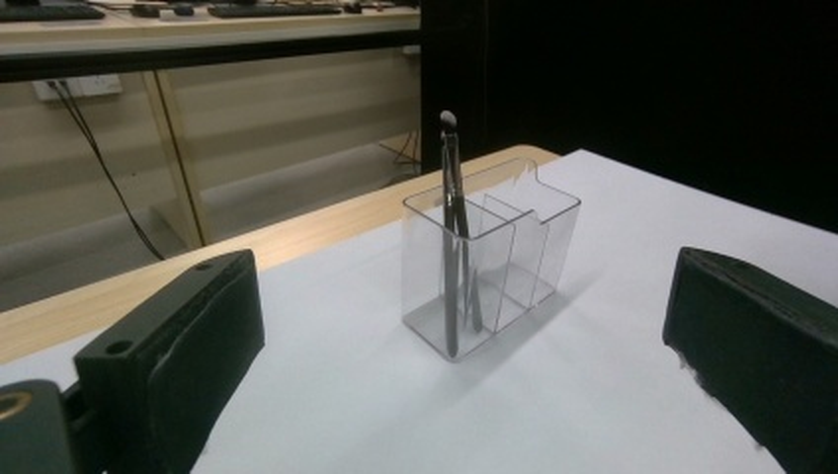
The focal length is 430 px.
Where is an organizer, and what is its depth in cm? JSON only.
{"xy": [463, 301], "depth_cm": 26.5}
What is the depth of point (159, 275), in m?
0.39
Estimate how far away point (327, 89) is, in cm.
152.5
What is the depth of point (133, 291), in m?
0.37
